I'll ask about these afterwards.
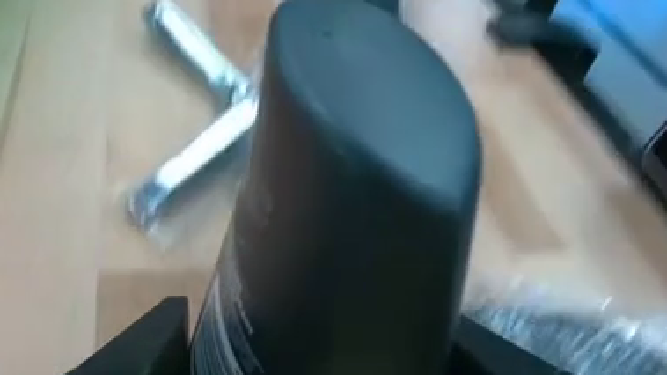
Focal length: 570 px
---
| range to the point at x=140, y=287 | 0.180 meters |
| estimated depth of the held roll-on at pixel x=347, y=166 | 0.061 meters |
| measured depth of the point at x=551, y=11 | 0.677 meters |
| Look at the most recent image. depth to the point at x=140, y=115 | 0.242 meters |
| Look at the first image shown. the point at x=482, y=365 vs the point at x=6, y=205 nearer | the point at x=482, y=365 |
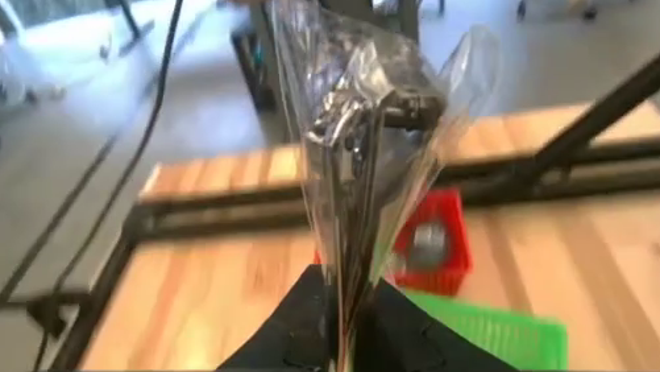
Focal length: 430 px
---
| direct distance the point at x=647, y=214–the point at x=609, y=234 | 0.052 meters |
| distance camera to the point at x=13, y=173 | 2.685 meters |
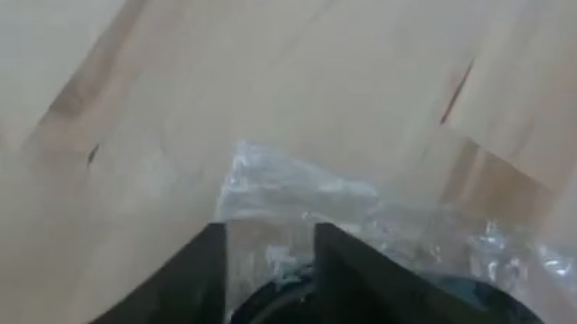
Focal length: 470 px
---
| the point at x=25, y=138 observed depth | 0.114 meters |
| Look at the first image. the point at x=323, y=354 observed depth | 0.067 meters |
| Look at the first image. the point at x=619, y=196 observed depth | 0.265 meters |
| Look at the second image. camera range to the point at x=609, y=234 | 0.462 meters |
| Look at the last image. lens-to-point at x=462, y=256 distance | 0.131 meters |
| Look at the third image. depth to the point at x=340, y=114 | 0.131 meters |
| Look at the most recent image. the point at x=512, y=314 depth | 0.128 meters |
